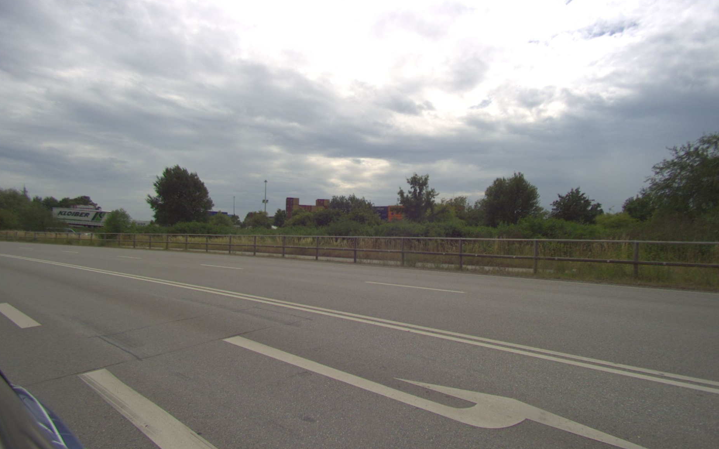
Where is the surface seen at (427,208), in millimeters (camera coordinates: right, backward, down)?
(7826, -44662, -1805)

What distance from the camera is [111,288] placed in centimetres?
966

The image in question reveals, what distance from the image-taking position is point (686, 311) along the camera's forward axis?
6.79 m

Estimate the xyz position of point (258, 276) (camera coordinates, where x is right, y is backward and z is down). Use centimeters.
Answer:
(-318, -1217, 160)

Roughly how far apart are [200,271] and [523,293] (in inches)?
414

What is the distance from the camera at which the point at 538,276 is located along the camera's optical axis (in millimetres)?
11593

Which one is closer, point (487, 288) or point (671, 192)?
point (487, 288)

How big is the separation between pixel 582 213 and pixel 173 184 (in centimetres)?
6517

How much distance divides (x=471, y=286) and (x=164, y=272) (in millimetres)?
10308

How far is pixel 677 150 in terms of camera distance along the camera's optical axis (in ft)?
62.5

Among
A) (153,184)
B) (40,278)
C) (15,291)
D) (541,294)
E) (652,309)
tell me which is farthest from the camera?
(153,184)

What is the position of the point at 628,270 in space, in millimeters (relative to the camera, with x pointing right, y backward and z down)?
(7873, -11397, 1315)

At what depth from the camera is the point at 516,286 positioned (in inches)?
391

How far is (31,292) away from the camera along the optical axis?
9110 mm

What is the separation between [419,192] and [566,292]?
36026 millimetres

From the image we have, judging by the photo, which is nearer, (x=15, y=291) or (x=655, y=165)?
(x=15, y=291)

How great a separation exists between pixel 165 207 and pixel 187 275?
5900 centimetres

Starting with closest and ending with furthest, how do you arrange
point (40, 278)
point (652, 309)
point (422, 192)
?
point (652, 309), point (40, 278), point (422, 192)

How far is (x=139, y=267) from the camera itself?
15.7m

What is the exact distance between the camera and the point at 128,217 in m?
44.1

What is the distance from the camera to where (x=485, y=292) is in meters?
8.93

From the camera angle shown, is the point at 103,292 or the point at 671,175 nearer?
the point at 103,292

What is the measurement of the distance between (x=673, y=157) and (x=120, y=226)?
1945 inches
